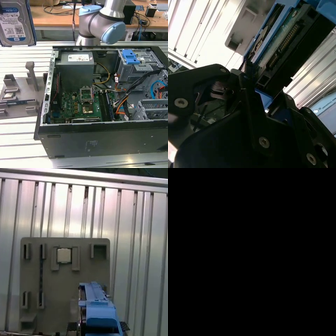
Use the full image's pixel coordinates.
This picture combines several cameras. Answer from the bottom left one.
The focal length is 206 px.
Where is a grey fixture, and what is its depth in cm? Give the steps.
Pixel: (65, 280)
Opposite edges: (63, 335), (65, 238)
Span in pixels = √((65 − 63)² + (335 − 238)²) = 97 px
Physical span ≈ 22.5 cm
Distance from the camera = focal length × physical span / span in pixels = 206 × 22.5 / 97 = 47.8 cm
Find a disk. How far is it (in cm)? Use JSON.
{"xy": [97, 317], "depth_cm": 11.8}
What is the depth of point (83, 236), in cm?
48.3
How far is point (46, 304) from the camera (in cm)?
46.9
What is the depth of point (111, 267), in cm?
48.3
